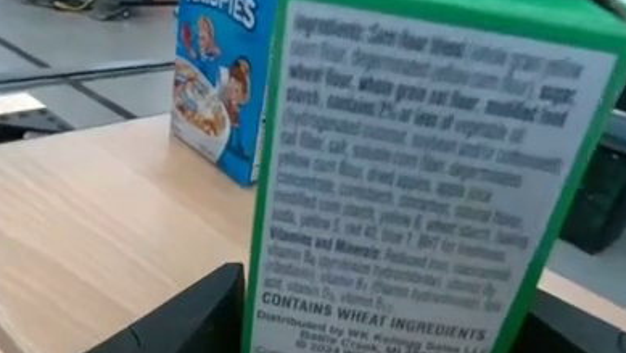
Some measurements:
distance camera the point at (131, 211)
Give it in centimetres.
22.0 cm
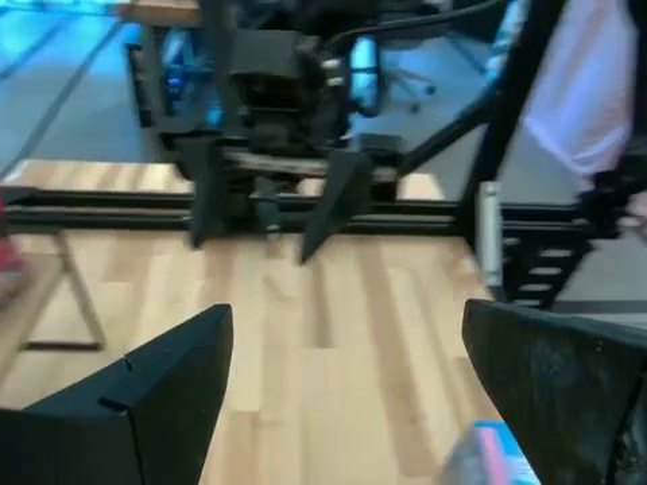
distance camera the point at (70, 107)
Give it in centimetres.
265.5 cm
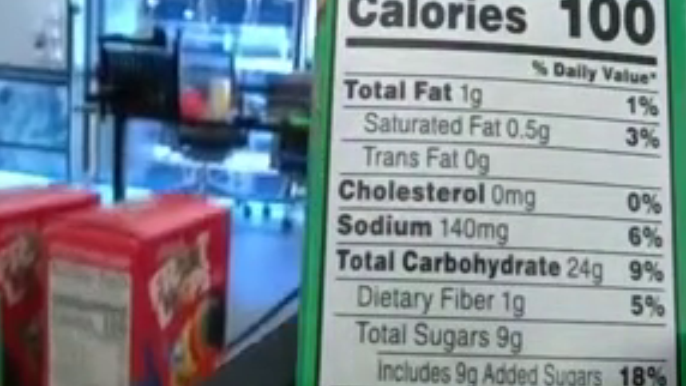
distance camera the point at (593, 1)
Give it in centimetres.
8.6 cm
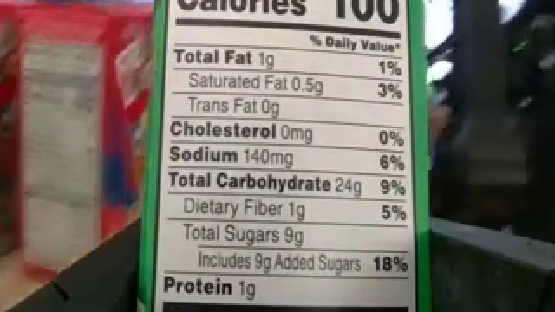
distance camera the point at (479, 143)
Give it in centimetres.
51.8 cm
